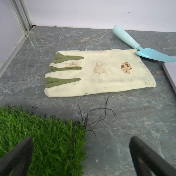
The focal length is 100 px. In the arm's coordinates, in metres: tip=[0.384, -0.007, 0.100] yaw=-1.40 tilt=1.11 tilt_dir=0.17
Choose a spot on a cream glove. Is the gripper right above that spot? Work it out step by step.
Cream glove: at (97, 71)
Going straight down, the gripper lands at: (79, 150)
Gap right in the picture ≈ 0.047 m
Gap up in the picture ≈ 0.160 m
Picture right, in the arm's axes = (cos(yaw), sin(yaw)) = (cos(-1.40), sin(-1.40)) = (0.170, -0.985)
Picture up, in the arm's axes = (-sin(yaw), cos(yaw)) = (0.985, 0.170)
Move = gap right × picture right + gap up × picture up = 0.047 × (0.170, -0.985) + 0.160 × (0.985, 0.170) = (0.166, -0.019) m
Target = tip + move = (0.384, -0.007) + (0.166, -0.019) = (0.550, -0.026) m
Length of the move = √(0.166² + (-0.019)²) = 0.167 m
Lined up (within 0.02 m)? 0.167 ≥ 0.02, so no
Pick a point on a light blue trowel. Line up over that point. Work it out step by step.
Light blue trowel: at (151, 53)
Going straight down, the gripper lands at: (79, 150)
Gap right in the picture ≈ 0.209 m
Gap up in the picture ≈ 0.227 m
Picture right, in the arm's axes = (cos(yaw), sin(yaw)) = (cos(-1.40), sin(-1.40)) = (0.170, -0.985)
Picture up, in the arm's axes = (-sin(yaw), cos(yaw)) = (0.985, 0.170)
Move = gap right × picture right + gap up × picture up = 0.209 × (0.170, -0.985) + 0.227 × (0.985, 0.170) = (0.259, -0.167) m
Target = tip + move = (0.384, -0.007) + (0.259, -0.167) = (0.643, -0.174) m
Length of the move = √(0.259² + (-0.167)²) = 0.308 m
Lined up before the move (within 0.02 m)? 0.308 ≥ 0.02, so no
